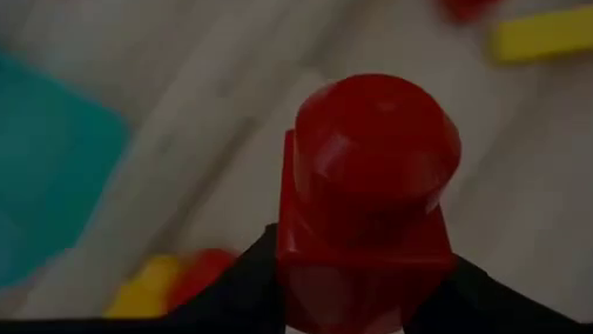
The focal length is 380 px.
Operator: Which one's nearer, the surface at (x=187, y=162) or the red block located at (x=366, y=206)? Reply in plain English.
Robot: The red block located at (x=366, y=206) is closer to the camera.
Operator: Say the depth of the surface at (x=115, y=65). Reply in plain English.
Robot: The surface at (x=115, y=65) sits about 27.5 cm away.
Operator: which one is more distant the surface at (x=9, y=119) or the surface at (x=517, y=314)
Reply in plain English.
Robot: The surface at (x=9, y=119).
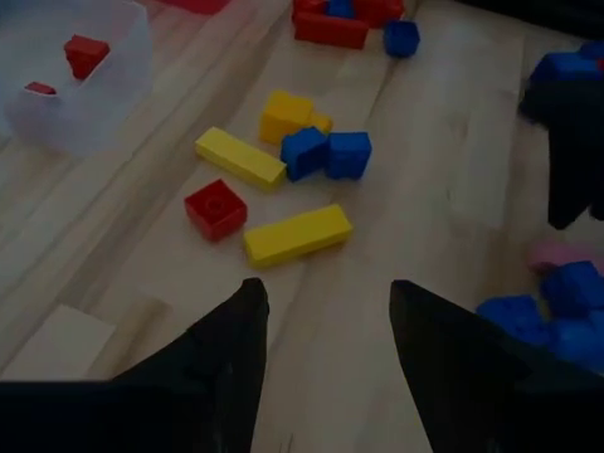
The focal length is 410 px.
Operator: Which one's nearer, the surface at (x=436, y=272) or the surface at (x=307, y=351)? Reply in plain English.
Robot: The surface at (x=307, y=351) is closer to the camera.
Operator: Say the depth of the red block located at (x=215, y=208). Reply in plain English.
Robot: The red block located at (x=215, y=208) sits about 28.2 cm away.
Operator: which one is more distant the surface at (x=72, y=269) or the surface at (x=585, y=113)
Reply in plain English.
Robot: The surface at (x=72, y=269).
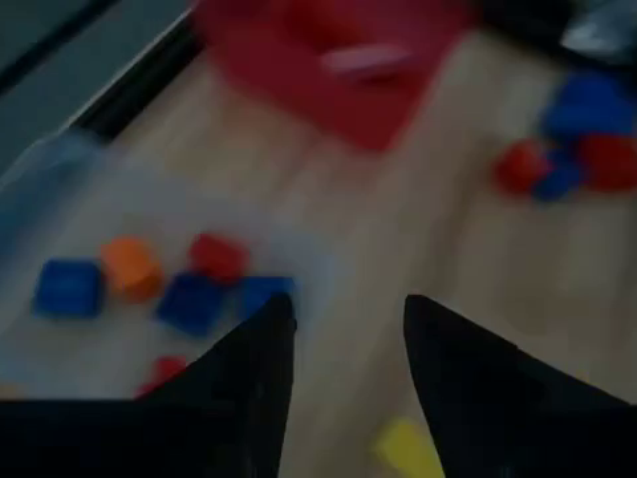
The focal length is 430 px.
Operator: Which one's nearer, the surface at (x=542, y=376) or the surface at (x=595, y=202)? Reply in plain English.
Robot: The surface at (x=542, y=376) is closer to the camera.
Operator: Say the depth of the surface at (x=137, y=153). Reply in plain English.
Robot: The surface at (x=137, y=153) sits about 31.7 cm away.
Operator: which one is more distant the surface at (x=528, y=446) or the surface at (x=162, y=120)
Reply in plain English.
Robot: The surface at (x=162, y=120).
